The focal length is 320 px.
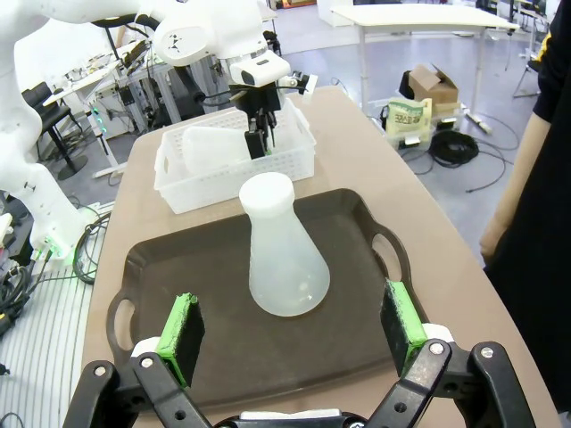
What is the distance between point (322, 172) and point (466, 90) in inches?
109.68

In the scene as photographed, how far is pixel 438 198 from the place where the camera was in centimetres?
168.3

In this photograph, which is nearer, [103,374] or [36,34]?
[103,374]

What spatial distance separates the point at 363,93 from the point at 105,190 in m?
2.009

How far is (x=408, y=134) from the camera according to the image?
6.094 ft

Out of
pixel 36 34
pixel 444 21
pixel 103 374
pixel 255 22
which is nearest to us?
pixel 103 374

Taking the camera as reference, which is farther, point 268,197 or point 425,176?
point 425,176

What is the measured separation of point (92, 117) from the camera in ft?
6.739

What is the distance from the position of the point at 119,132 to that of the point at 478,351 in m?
3.394

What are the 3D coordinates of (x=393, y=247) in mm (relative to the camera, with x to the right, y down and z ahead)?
(139, 31, 404)

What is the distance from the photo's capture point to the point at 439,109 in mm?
1947

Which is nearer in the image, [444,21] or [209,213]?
[209,213]

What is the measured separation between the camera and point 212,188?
54.4cm

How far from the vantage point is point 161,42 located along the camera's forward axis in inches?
16.36

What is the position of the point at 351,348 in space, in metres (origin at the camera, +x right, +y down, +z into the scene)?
(0.076, 0.145, 0.353)

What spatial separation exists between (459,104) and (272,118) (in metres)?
1.995

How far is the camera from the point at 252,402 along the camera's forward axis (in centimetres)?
32.8

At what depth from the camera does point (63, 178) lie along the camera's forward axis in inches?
101.27

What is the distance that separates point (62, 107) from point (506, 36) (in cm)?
632.3

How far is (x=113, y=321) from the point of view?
15.58 inches

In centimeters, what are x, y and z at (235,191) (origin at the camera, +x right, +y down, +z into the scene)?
(-8.9, -5.6, 56.2)

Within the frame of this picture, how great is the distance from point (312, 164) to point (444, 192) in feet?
4.737

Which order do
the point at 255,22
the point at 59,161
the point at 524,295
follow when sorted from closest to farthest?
1. the point at 524,295
2. the point at 255,22
3. the point at 59,161
